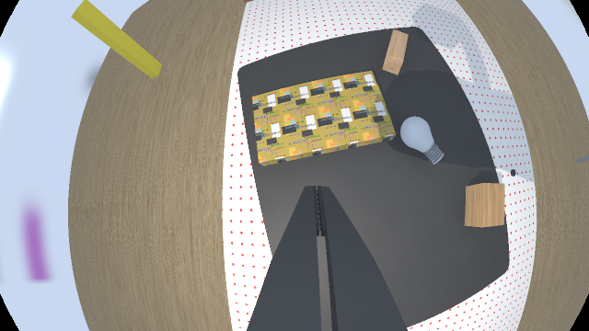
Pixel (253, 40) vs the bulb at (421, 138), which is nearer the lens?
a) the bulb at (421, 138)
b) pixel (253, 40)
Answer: a
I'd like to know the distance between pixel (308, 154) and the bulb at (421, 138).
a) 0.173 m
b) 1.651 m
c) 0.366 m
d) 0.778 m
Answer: a
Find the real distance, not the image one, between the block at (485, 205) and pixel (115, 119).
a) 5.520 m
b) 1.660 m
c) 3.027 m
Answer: c
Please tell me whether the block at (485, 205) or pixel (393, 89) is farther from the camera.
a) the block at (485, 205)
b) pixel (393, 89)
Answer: b
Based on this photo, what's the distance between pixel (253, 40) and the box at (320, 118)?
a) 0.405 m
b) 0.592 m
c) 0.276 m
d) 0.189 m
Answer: c
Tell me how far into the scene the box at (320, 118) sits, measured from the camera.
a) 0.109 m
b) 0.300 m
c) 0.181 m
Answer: b
